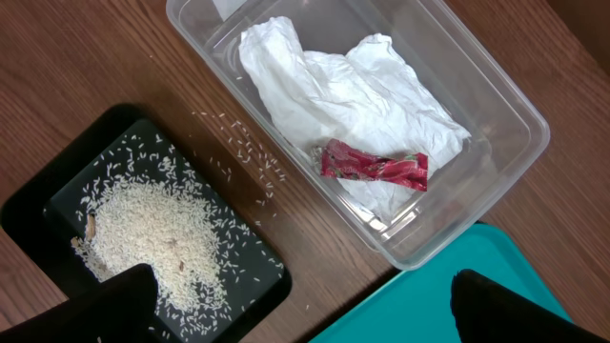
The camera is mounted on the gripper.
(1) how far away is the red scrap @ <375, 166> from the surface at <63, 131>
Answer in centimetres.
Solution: It's about 36.1 cm.
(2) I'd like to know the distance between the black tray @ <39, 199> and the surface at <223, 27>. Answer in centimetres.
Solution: Straight line: 28.6 cm.
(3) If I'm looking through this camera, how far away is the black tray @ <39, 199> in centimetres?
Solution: About 34.7 cm.
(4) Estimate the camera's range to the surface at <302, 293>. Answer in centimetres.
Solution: Roughly 36.7 cm.
